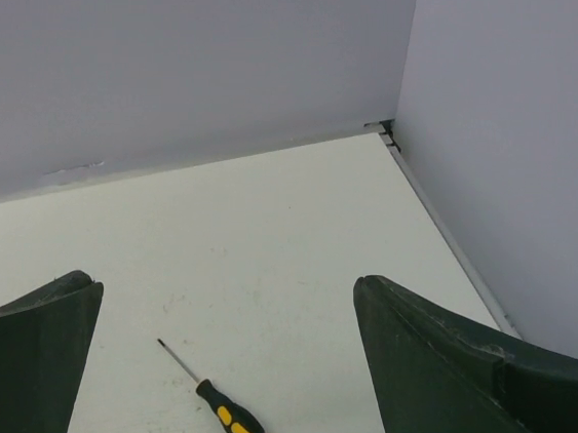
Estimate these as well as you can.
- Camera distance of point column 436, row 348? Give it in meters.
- 0.095 m
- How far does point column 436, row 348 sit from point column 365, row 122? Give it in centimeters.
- 66.5 cm
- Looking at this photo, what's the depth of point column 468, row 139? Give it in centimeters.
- 54.3 cm
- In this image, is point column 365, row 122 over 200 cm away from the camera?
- no
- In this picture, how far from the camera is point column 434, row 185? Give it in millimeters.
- 639 mm
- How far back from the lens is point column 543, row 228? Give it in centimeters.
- 45.2 cm
